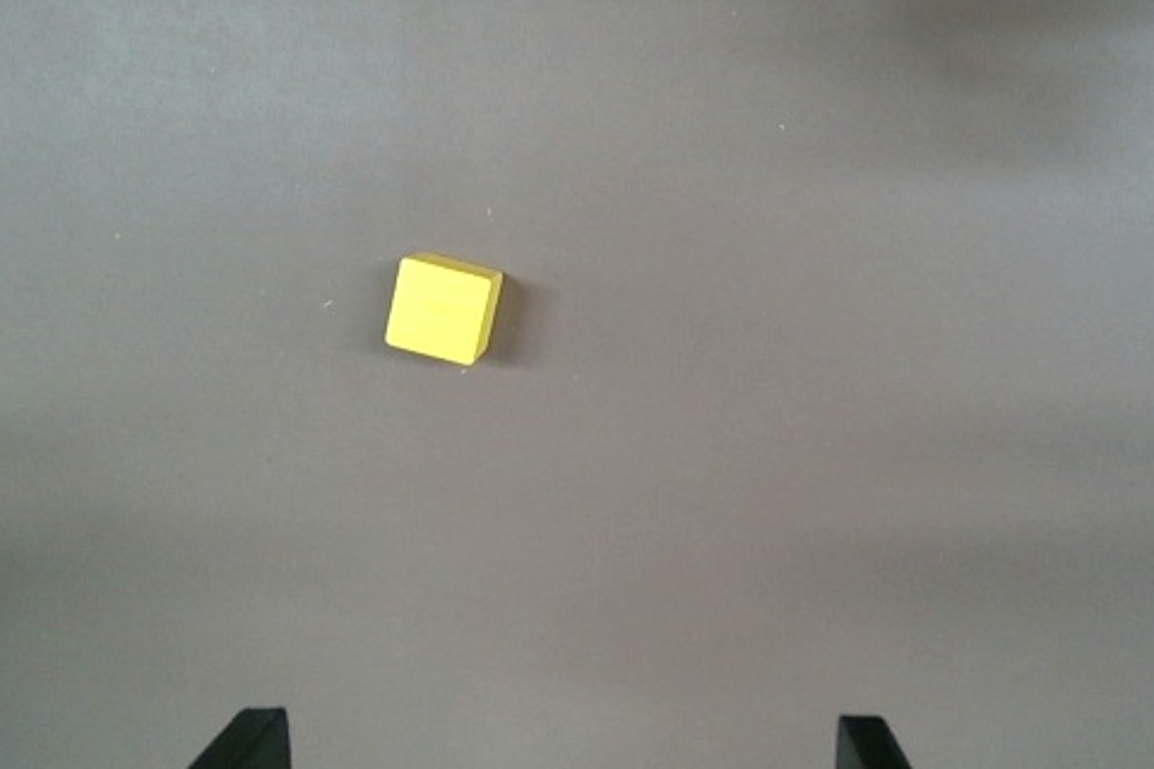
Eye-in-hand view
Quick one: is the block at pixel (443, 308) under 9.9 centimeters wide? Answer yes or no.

Yes

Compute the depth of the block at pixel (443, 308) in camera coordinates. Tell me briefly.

The distance between the lens and the block at pixel (443, 308) is 50.4 centimeters.

